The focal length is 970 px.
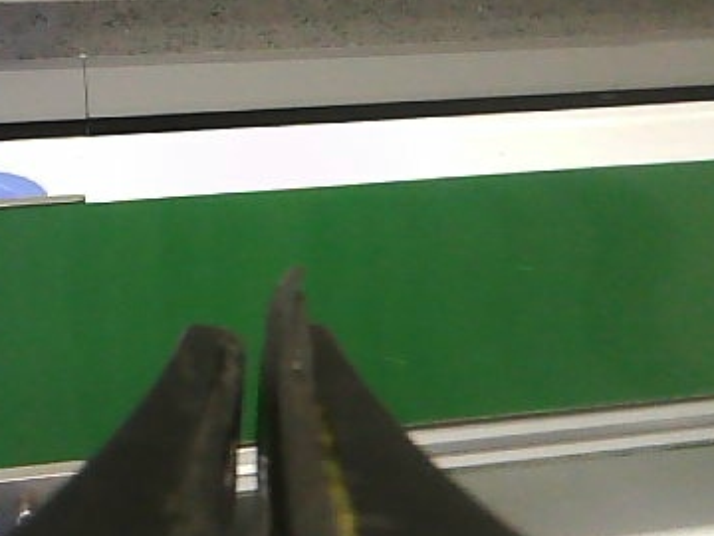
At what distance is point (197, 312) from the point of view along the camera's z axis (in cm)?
38.0

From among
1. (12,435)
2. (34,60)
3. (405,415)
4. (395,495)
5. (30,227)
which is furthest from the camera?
(34,60)

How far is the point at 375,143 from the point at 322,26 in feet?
0.27

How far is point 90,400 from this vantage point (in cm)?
33.7

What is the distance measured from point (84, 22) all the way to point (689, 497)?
1.325 ft

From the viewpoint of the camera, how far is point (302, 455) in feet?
0.29

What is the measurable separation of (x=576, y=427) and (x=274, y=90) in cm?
34.2

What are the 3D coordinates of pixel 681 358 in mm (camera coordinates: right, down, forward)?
(119, 32, 381)

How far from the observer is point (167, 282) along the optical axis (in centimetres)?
39.2

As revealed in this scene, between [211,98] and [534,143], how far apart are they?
21.3 centimetres

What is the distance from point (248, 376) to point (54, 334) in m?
0.07

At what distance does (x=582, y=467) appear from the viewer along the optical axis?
42.9cm

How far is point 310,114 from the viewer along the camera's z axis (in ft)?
2.11

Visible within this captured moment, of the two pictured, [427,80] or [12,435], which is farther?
[427,80]

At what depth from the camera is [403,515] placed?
7.8 cm

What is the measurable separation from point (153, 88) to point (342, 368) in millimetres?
529

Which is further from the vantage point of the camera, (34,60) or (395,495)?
(34,60)

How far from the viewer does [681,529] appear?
411mm

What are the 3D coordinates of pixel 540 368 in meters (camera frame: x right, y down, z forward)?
(0.066, 0.036, 0.370)

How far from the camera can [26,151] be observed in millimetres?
585

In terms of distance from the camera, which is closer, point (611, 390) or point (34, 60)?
point (611, 390)

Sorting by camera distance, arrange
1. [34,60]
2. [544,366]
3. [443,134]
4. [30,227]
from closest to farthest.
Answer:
1. [544,366]
2. [30,227]
3. [34,60]
4. [443,134]

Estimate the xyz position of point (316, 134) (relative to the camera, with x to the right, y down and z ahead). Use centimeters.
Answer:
(-2.6, -8.7, 63.3)
